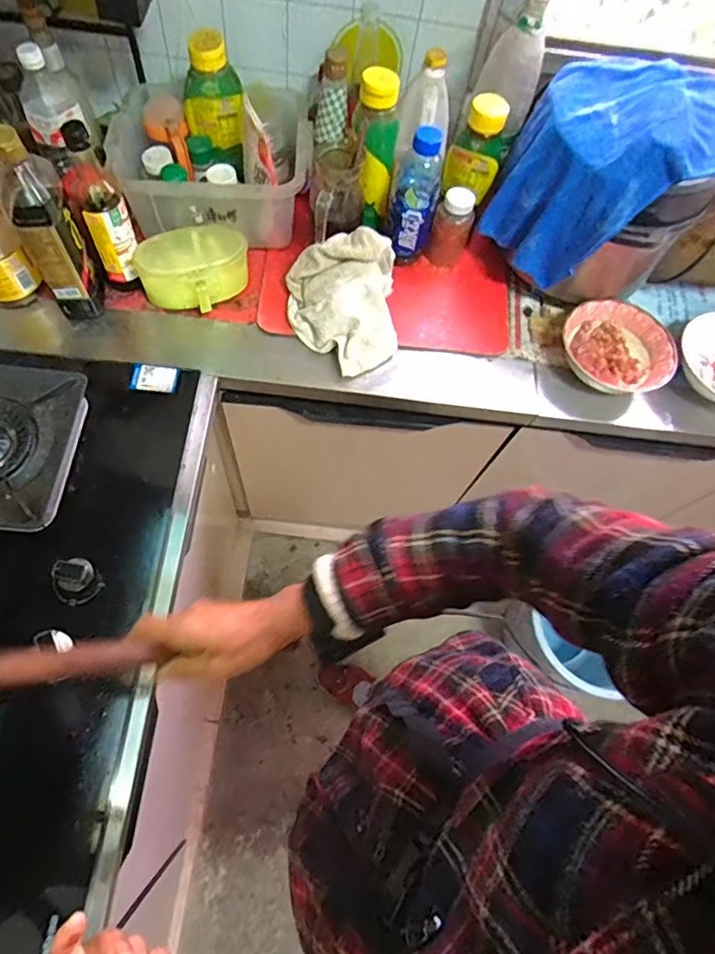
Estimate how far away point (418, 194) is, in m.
0.776
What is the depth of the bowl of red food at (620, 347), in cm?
83.2
